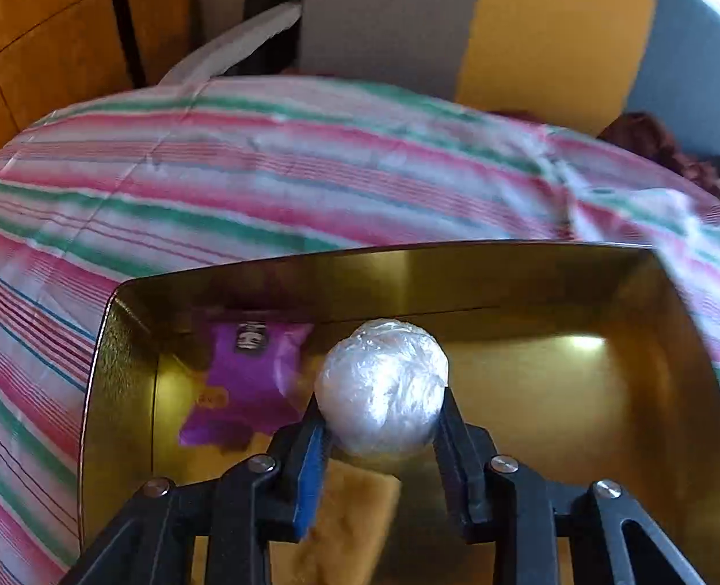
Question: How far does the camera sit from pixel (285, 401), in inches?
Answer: Estimated at 4.9in.

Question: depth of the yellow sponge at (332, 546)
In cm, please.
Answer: Looks like 9.8cm.

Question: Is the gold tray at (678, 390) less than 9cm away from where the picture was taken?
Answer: no

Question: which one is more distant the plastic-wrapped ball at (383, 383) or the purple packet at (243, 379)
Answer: That would be the purple packet.

